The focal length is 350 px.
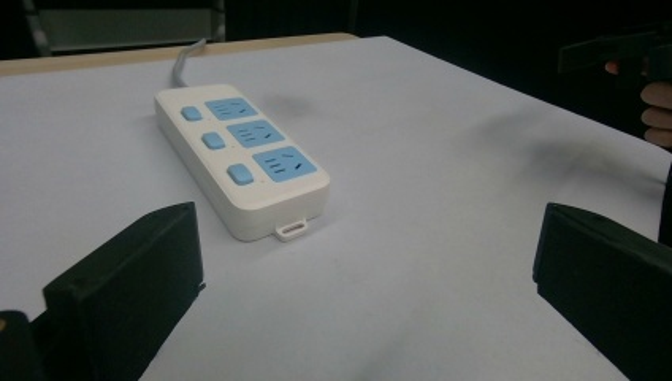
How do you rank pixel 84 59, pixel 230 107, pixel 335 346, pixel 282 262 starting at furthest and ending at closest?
pixel 84 59, pixel 230 107, pixel 282 262, pixel 335 346

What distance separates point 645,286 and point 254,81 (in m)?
0.401

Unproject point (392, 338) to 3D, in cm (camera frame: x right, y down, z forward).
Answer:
(3.0, 7.9, 18.4)

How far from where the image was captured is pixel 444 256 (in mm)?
238

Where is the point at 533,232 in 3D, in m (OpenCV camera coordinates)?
(0.159, 0.034, 0.277)

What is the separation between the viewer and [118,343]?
2.37 inches

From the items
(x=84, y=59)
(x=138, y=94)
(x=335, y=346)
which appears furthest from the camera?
(x=84, y=59)

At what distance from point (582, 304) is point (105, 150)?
0.301m

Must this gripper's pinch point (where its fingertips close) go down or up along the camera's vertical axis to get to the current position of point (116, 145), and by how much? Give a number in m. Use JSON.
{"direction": "up", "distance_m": 0.043}

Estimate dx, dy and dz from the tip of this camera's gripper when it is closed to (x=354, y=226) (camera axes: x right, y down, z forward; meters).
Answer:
(0.003, 0.018, 0.132)

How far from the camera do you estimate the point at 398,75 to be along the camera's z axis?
49.8cm

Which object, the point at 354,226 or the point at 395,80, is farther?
the point at 395,80

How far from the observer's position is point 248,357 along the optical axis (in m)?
0.164

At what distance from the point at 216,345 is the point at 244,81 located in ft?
1.011

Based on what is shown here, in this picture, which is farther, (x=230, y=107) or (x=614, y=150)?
(x=614, y=150)

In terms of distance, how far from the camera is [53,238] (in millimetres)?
194

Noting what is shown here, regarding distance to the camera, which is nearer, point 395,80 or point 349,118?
point 349,118

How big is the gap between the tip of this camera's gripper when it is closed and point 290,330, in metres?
0.097

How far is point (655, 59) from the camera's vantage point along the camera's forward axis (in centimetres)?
24.8

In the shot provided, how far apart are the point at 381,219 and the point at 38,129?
0.274m

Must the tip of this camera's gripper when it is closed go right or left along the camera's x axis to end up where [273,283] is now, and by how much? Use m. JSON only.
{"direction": "left", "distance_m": 0.046}

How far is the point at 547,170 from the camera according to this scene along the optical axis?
0.360m

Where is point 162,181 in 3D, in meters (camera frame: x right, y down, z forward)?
(-0.124, -0.006, 0.244)

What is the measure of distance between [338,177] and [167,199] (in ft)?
0.426

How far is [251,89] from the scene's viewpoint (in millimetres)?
382

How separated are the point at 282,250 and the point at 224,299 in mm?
47

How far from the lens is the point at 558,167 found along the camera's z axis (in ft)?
1.215
